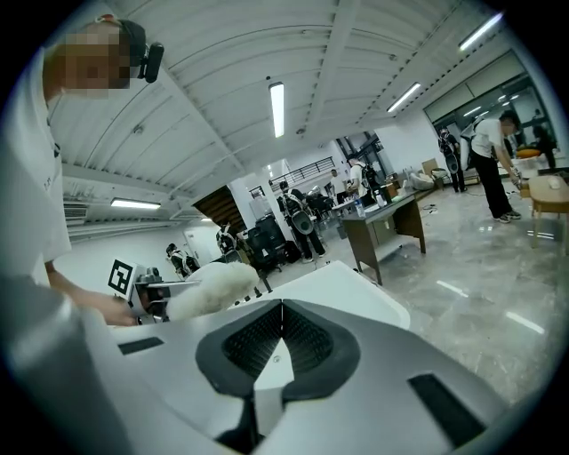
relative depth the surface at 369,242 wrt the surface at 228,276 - 93.4 cm
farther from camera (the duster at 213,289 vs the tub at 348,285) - the tub
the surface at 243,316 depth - 7.8 cm
